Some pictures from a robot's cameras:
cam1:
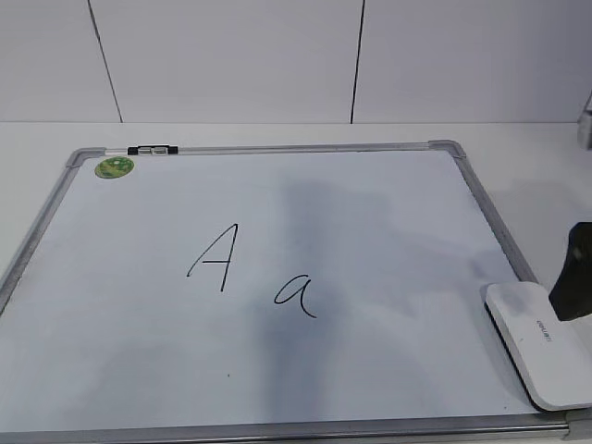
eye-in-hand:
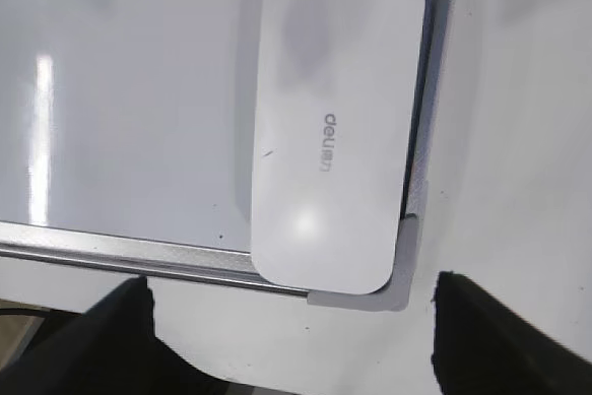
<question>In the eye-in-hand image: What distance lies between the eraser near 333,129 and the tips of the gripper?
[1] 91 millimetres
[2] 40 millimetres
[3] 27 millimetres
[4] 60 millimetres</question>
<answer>1</answer>
